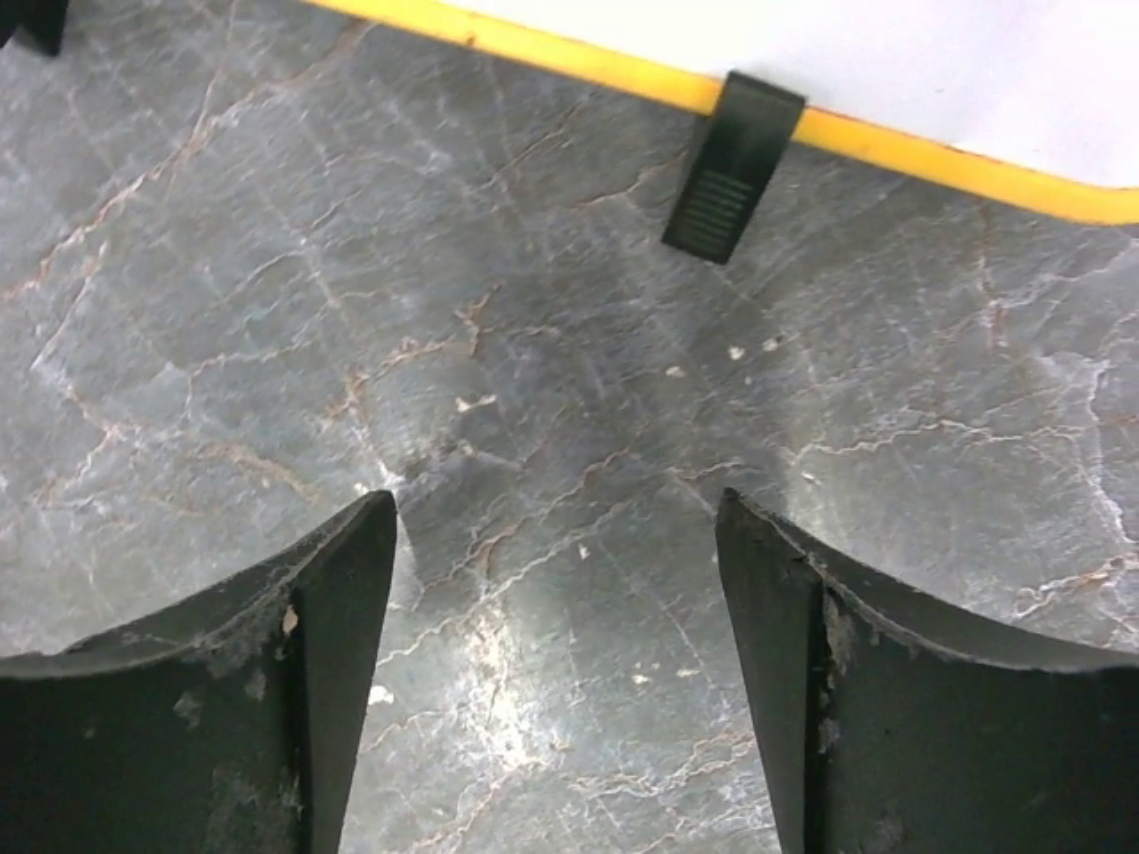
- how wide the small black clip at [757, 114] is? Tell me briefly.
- That'd be about 0.5 in.
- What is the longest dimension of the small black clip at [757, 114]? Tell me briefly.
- About 1.2 in.
